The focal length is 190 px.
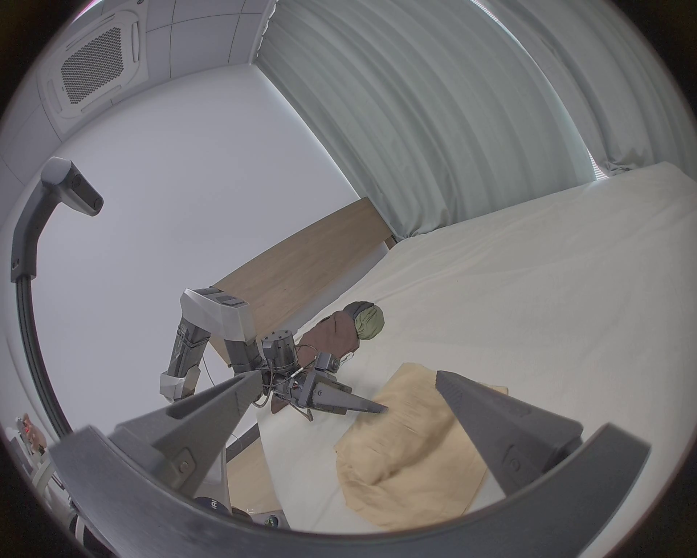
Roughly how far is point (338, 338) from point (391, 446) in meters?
0.43

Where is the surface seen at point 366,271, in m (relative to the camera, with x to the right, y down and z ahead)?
(0.139, -0.063, 1.403)

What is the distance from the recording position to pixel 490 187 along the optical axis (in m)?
0.85

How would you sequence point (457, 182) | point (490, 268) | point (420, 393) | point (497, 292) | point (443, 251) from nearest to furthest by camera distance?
point (420, 393) < point (497, 292) < point (490, 268) < point (443, 251) < point (457, 182)

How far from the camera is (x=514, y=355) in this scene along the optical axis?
9.67 inches

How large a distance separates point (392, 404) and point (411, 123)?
4.483 ft

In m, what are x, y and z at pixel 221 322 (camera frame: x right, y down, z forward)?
(-0.219, 0.073, 0.287)

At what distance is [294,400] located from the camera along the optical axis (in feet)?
0.85

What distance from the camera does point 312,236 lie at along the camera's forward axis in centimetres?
121.2

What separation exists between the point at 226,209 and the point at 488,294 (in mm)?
1363

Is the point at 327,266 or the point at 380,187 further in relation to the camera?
the point at 380,187

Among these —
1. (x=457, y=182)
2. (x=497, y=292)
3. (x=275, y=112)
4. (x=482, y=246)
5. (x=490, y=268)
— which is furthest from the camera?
(x=275, y=112)

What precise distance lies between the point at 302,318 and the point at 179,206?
3.450 feet

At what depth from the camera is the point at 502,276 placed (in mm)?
433

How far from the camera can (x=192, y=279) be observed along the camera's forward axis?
878 millimetres

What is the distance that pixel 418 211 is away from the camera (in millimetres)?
1278

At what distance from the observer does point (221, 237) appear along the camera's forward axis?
98.7cm

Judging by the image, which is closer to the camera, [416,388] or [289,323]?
[416,388]

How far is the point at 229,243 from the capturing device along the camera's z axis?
3.310ft

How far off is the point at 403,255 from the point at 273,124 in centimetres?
150.2

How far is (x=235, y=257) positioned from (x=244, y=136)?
0.97 m

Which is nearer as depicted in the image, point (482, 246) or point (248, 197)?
point (482, 246)

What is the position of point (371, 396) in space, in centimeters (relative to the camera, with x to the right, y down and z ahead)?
(5.4, 26.0, 38.0)
